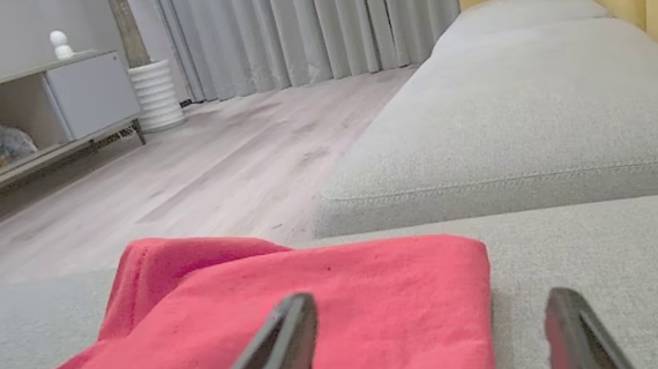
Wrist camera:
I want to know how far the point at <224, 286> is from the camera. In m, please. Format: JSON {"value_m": 0.29}
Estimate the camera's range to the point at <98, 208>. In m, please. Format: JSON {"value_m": 2.27}
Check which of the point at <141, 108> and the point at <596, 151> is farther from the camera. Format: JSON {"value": "point at <141, 108>"}
